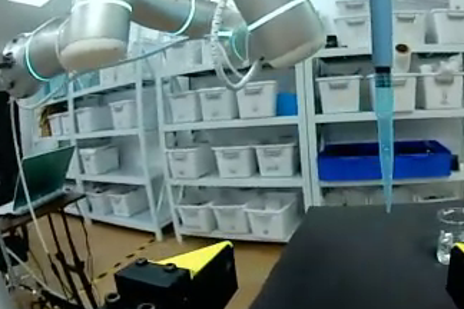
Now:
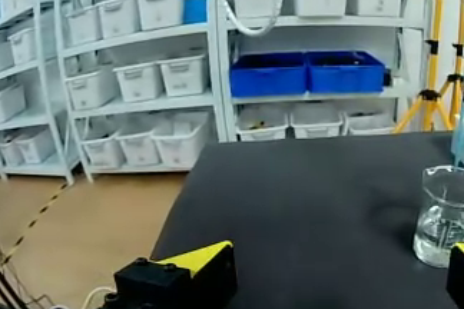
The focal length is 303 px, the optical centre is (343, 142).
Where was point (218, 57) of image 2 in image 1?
[307, 146]
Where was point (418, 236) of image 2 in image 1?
[439, 247]
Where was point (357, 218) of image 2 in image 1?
[407, 244]
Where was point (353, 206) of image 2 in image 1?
[406, 239]
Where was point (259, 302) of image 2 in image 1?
[347, 276]
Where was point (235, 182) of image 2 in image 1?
[333, 227]
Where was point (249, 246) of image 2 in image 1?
[343, 255]
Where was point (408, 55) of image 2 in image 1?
out of view
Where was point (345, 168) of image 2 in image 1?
[405, 220]
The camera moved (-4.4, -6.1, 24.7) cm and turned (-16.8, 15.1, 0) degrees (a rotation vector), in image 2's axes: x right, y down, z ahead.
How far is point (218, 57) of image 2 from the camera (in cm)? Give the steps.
In image 1: (307, 146)
Lens distortion: too large to triangulate
Depth by eye ≈ 150.0 cm
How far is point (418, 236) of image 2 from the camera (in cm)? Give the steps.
In image 1: (439, 247)
Lens distortion: too large to triangulate
Depth by eye ≈ 27.4 cm
